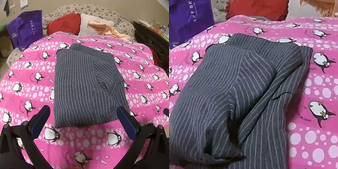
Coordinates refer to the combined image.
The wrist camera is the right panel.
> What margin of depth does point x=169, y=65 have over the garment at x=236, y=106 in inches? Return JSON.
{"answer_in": 12.4}
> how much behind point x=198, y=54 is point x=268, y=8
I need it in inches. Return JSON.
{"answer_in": 15.1}
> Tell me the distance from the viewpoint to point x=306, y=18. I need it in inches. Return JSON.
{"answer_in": 24.3}
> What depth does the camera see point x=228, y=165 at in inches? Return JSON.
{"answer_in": 8.7}
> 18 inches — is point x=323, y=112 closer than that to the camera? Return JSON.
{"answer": true}
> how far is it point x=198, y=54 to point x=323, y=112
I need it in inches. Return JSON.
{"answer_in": 16.7}
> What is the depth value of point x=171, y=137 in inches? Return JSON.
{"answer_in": 9.8}
